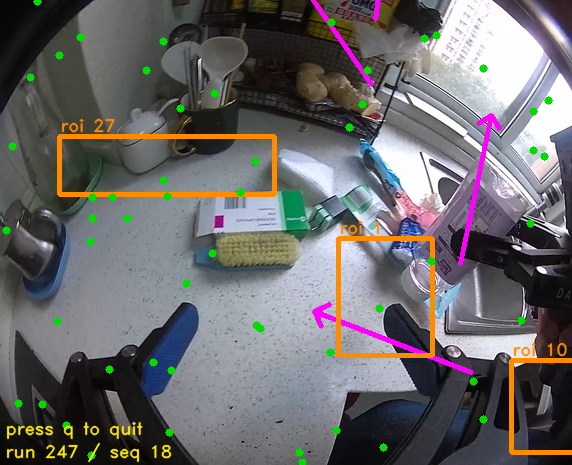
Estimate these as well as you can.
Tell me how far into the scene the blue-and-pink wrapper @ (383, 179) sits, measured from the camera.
I'd say 12.8 in.
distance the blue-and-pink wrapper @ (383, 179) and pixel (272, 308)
Straight line: 10.3 in.
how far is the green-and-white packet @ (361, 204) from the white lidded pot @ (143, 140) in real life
Straight line: 12.3 in.
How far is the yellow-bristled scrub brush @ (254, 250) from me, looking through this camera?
It's 8.9 in away.
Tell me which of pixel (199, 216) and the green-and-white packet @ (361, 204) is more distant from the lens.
The green-and-white packet @ (361, 204) is further.
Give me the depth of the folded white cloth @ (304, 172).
10.6 in.
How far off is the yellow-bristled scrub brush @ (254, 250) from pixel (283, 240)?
It comes to 1.4 in.
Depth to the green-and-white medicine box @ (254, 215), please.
It's roughly 9.7 in from the lens.
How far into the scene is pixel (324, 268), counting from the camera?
About 10.3 in from the camera.
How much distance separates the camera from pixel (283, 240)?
Looks like 9.5 in.
